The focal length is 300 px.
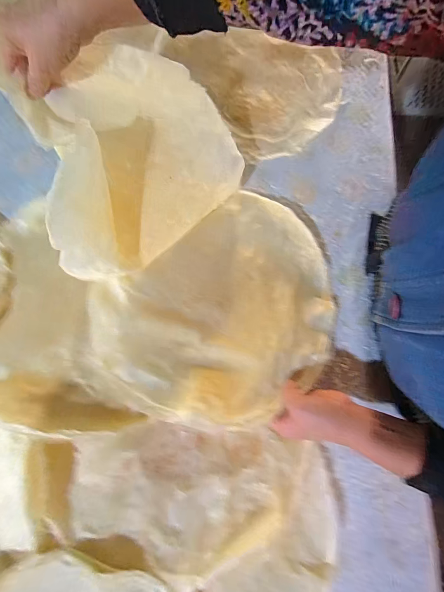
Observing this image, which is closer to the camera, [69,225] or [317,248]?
[69,225]

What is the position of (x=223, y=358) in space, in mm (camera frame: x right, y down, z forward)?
(3, 87, 430)

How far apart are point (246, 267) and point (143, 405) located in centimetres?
24.6

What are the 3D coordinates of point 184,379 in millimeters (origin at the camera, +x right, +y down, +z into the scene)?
(-50, 113, 421)

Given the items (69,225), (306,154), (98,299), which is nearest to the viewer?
(69,225)

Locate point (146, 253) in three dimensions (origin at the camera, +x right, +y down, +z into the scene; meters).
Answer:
(-0.110, -0.065, 0.452)

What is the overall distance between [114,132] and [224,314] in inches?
11.36

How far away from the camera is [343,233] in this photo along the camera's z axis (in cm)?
50.2

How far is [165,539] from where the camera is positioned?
1.289ft

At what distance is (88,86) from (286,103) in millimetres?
350

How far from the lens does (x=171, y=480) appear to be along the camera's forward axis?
41.0 cm

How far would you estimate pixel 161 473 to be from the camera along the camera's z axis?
1.351 ft

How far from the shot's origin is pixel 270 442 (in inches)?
16.54

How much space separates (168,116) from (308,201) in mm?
258

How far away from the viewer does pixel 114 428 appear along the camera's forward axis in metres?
0.407

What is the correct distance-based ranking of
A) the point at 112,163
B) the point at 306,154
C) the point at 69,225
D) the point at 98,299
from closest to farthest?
the point at 69,225 < the point at 112,163 < the point at 98,299 < the point at 306,154

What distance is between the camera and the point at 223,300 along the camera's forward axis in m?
0.462

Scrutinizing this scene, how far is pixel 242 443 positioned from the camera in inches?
16.63

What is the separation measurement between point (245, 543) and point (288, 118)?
0.656 m

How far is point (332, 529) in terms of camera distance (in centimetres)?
39.9

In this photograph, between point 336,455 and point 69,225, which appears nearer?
point 69,225

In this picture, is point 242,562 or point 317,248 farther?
point 317,248

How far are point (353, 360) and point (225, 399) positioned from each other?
0.204 meters
